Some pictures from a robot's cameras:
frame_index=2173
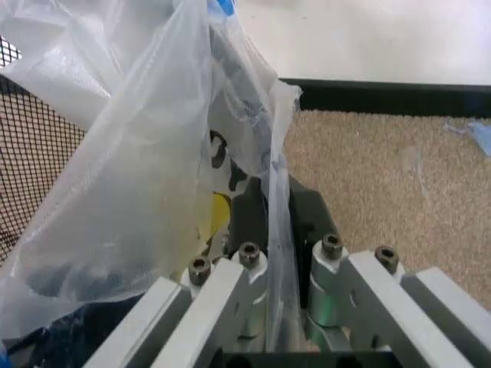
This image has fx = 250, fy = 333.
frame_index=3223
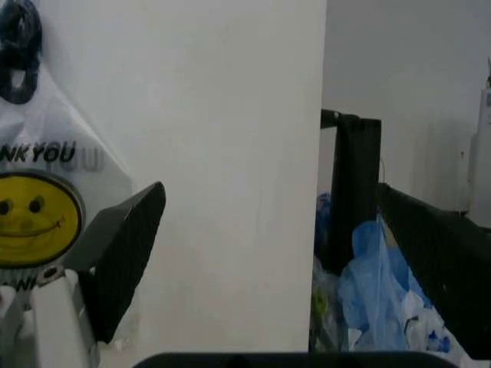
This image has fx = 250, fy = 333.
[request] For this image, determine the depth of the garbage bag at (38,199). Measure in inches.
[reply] 15.2
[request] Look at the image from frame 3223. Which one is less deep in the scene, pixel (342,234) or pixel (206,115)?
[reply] pixel (206,115)
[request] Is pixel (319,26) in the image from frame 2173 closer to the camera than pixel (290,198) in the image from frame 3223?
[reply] yes
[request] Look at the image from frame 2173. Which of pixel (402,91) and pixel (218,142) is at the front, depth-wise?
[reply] pixel (218,142)
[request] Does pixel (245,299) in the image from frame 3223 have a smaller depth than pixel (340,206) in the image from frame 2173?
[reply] no
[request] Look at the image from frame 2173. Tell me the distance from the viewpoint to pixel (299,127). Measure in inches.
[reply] 17.9
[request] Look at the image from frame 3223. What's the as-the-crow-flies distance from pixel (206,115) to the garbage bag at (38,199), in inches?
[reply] 11.2
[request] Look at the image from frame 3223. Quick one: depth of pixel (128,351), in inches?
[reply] 17.8
